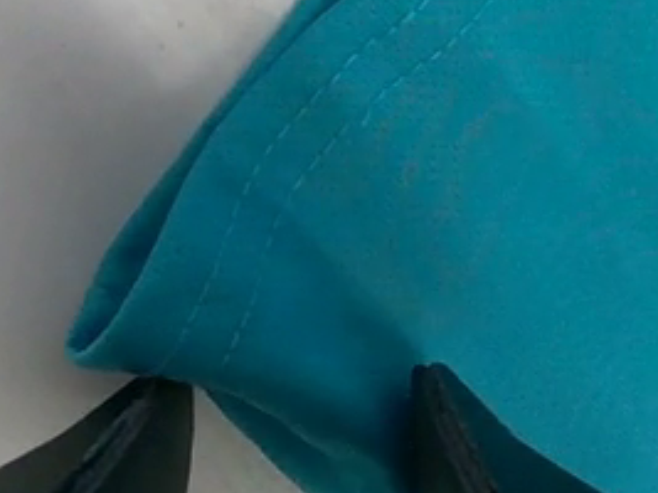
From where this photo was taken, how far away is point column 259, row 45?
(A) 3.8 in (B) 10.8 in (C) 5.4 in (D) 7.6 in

(C)

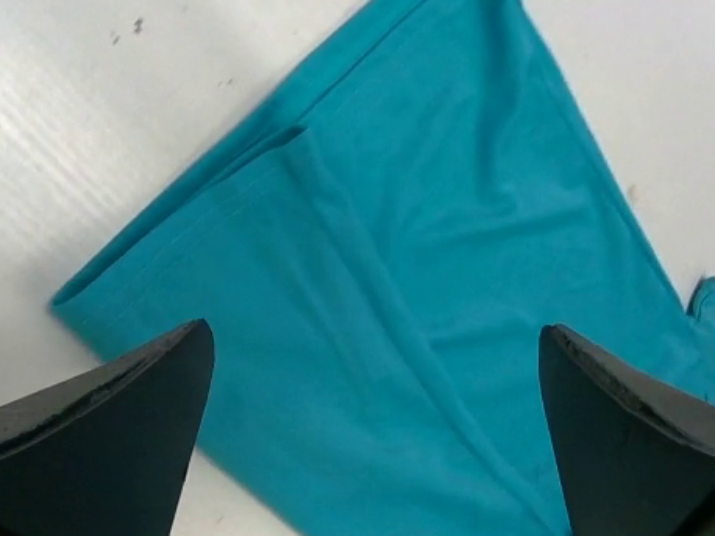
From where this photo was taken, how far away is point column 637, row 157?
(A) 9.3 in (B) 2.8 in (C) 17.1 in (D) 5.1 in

(C)

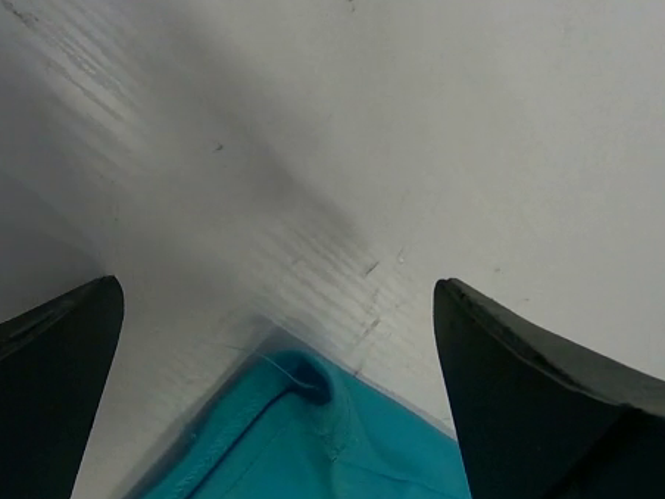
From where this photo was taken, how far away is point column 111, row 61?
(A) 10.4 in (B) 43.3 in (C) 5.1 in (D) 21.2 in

(C)

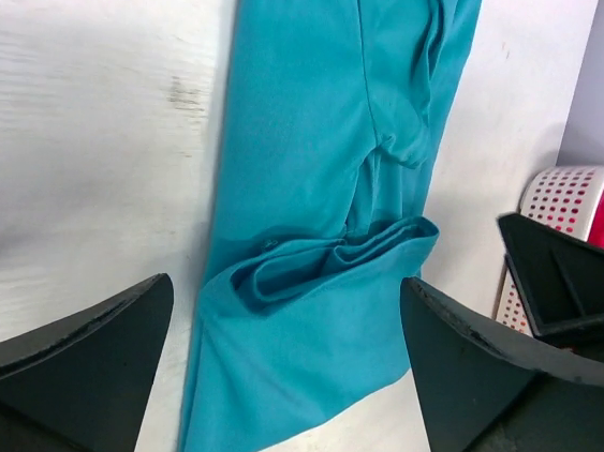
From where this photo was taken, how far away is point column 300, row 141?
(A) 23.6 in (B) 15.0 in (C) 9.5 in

(C)

